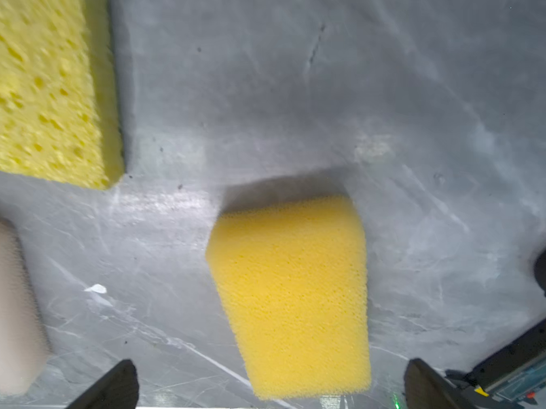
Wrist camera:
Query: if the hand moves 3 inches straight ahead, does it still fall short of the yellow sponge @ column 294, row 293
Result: no
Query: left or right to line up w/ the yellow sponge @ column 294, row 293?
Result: right
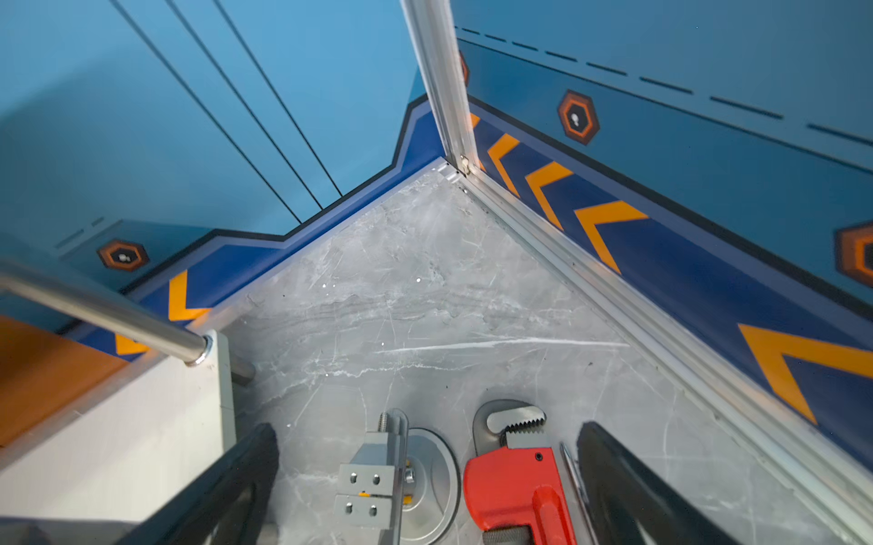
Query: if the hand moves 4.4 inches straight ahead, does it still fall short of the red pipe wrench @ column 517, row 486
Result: no
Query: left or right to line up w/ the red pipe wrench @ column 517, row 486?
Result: right
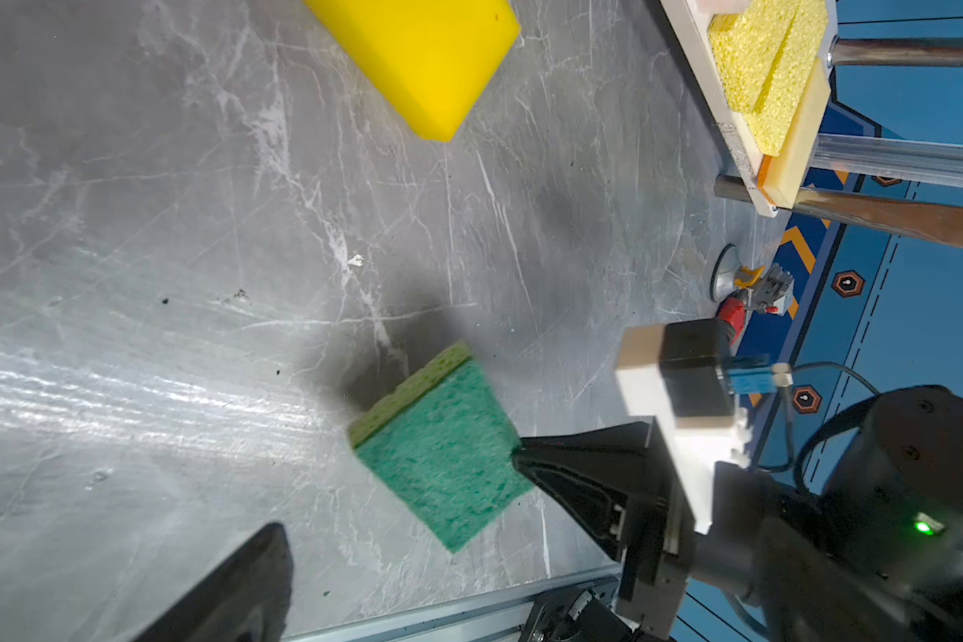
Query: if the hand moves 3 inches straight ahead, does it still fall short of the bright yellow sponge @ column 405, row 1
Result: yes
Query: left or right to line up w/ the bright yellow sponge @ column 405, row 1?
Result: left
